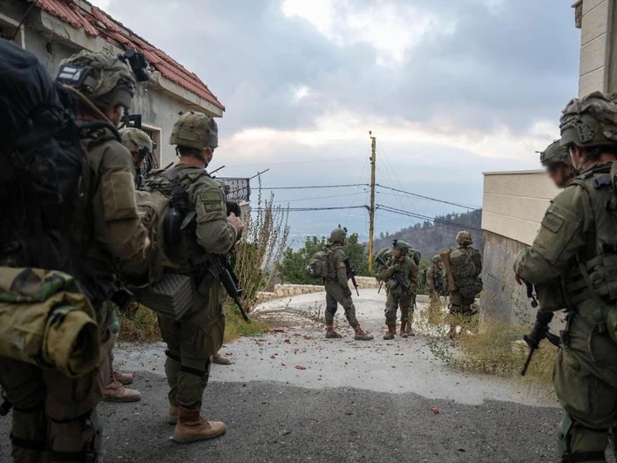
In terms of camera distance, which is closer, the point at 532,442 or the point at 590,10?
the point at 532,442

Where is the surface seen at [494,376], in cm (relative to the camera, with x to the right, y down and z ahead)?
(185, 144, 536)

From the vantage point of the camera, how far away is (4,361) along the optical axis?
2.17m

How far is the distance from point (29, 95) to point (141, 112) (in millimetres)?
6821

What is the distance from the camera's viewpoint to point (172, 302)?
120 inches

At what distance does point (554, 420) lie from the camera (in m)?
3.95

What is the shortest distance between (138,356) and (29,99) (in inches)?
161

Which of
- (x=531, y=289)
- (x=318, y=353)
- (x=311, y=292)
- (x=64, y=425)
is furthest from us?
(x=311, y=292)

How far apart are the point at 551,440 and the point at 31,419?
3.12m

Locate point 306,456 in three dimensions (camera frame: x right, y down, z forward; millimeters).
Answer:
(-13, 1344, 3235)

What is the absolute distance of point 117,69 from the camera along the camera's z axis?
2.59 m

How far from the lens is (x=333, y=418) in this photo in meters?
3.85

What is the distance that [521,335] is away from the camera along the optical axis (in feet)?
18.0

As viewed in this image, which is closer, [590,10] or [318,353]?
[590,10]

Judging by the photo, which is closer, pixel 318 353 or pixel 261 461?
pixel 261 461

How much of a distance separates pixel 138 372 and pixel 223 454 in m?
1.93

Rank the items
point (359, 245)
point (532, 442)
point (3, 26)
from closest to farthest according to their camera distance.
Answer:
point (532, 442) < point (3, 26) < point (359, 245)

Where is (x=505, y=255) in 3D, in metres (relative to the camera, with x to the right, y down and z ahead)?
(3.38, 0.42, 9.23)

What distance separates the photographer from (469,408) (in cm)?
421

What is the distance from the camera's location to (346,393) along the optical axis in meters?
4.50

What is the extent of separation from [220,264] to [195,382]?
76 centimetres

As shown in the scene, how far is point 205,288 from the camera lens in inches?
132

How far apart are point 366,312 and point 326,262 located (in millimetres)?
5116
